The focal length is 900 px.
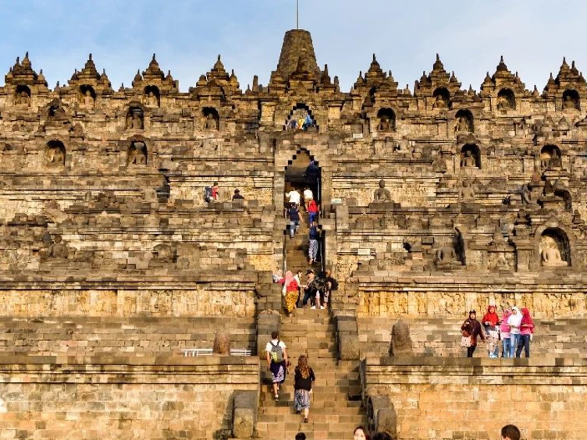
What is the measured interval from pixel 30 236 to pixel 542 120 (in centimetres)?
3341

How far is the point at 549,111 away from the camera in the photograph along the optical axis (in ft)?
187

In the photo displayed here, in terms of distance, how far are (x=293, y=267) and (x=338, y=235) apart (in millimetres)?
2272

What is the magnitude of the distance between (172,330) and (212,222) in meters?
7.93

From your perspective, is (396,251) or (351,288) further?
(396,251)

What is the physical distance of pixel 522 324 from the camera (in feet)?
70.3

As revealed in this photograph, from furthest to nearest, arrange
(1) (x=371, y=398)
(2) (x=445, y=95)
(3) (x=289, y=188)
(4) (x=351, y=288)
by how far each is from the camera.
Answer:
(2) (x=445, y=95) > (3) (x=289, y=188) > (4) (x=351, y=288) > (1) (x=371, y=398)

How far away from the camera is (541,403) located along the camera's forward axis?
2015cm

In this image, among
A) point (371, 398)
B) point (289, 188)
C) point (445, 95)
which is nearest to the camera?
point (371, 398)

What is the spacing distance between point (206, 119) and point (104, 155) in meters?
9.48

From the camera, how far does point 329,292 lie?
25505 mm

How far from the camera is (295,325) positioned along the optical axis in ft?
78.1

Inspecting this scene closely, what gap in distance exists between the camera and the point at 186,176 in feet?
126

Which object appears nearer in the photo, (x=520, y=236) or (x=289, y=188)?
(x=520, y=236)

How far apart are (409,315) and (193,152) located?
17.3 metres

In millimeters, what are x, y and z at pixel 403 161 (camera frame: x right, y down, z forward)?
(4879, -2622, 39959)

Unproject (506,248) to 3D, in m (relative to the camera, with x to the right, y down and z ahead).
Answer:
(6.86, 0.92, 28.87)

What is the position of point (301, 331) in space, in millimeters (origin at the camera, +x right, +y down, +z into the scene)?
(214, 2912, 23501)

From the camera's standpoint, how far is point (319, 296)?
25.5 m

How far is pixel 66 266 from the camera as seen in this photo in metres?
27.3

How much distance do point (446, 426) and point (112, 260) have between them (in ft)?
40.8

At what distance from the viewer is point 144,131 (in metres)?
52.9
